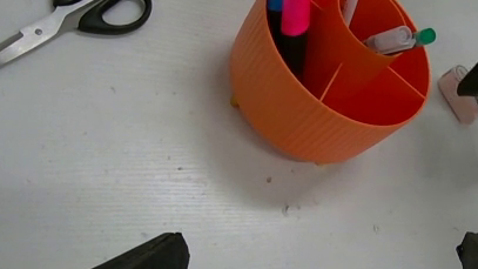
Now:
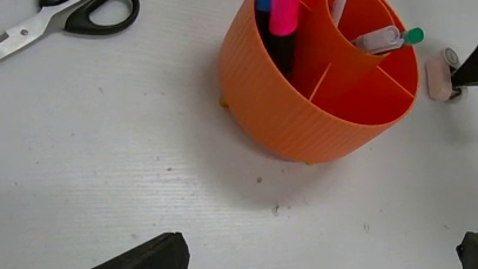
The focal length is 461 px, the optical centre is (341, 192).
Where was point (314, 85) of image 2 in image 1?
[325, 85]
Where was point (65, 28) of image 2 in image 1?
[78, 28]
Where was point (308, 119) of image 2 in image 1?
[319, 119]
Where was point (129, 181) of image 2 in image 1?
[140, 180]
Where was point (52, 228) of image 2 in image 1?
[64, 226]
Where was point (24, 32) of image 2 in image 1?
[38, 31]
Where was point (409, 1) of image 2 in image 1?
[420, 2]
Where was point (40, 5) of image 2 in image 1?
[54, 4]
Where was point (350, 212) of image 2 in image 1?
[360, 212]
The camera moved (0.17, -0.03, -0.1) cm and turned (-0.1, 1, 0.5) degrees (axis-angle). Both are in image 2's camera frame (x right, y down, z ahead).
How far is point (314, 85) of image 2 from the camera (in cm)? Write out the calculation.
In image 1: (325, 85)
Lens distortion: small
With the camera's turn undone = (325, 85) rotated by (0.1, -1, -0.5) degrees = (316, 84)
Parallax in x = 316 - 314 = 2 px, too small to triangulate
Depth ≈ 34.2 cm
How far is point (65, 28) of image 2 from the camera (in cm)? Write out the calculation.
In image 1: (78, 28)
Lens distortion: small
With the camera's turn undone = (78, 28) rotated by (0.1, -1, -0.5) degrees = (66, 28)
Parallax in x = 66 - 65 = 1 px, too small to triangulate
Depth ≈ 32.3 cm
